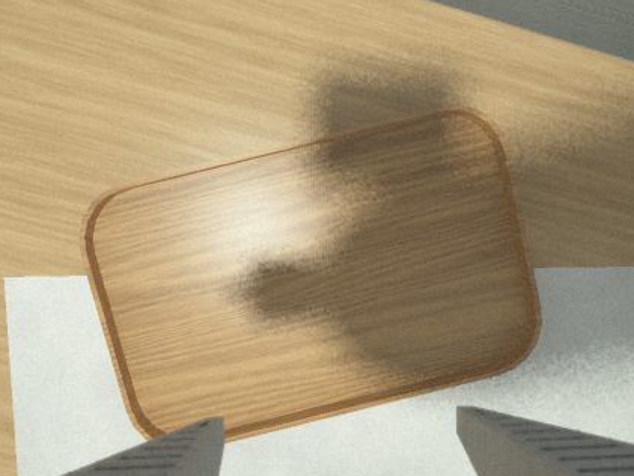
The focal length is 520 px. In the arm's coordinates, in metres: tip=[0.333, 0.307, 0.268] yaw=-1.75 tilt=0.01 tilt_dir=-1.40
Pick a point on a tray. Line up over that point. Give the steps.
Tray: at (315, 274)
Going straight down, the gripper lands at: (309, 286)
Offset right in the picture ≈ 0.005 m
Offset up in the picture ≈ 0.008 m
Picture right, in the arm's axes = (cos(yaw), sin(yaw)) = (cos(-1.75), sin(-1.75)) = (-0.178, -0.984)
Picture up, in the arm's axes = (-sin(yaw), cos(yaw)) = (0.984, -0.178)
Move = offset right × picture right + offset up × picture up = 0.005 × (-0.178, -0.984) + 0.008 × (0.984, -0.178) = (0.007, -0.006) m
Target = tip + move = (0.333, 0.307) + (0.007, -0.006) = (0.340, 0.301) m
Distance to move = √(0.007² + (-0.006)²) = 0.009 m
Lined up already (within 0.02 m)? 0.009 < 0.02, so yes
